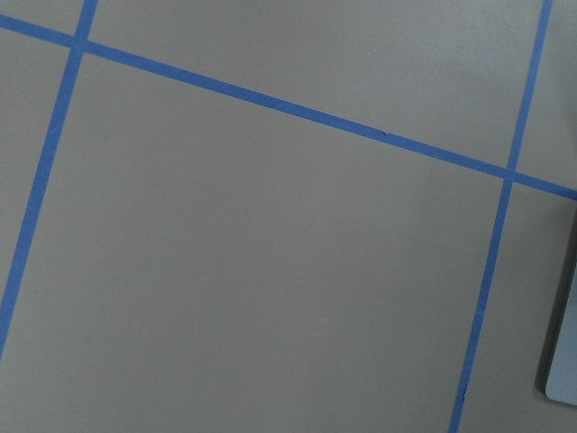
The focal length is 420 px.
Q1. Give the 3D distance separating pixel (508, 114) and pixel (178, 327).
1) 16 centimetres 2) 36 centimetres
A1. 2

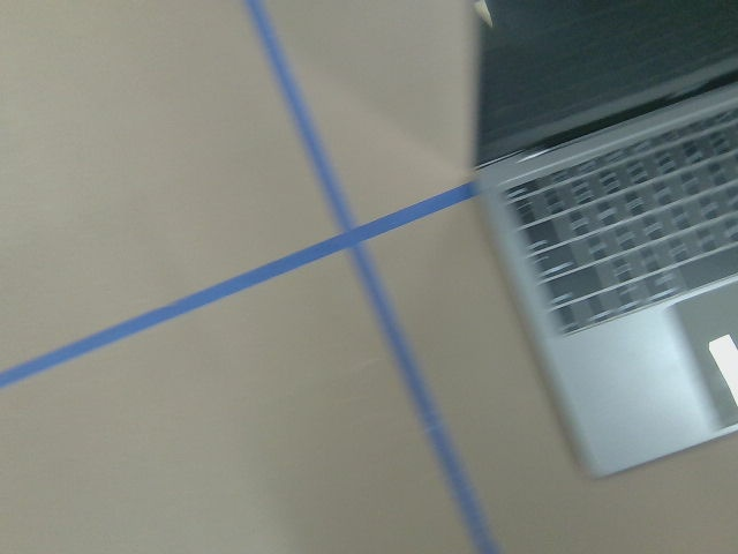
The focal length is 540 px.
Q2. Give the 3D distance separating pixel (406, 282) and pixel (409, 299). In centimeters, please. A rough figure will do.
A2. 1 centimetre

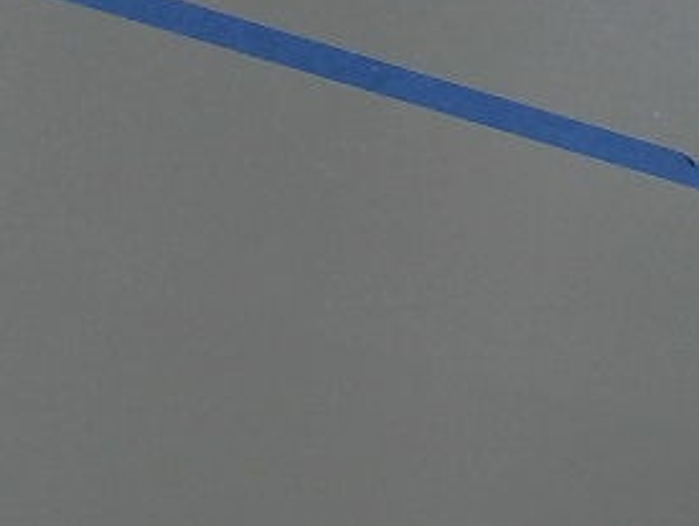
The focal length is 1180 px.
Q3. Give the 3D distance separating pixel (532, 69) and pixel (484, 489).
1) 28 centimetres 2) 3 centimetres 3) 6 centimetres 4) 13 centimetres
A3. 4

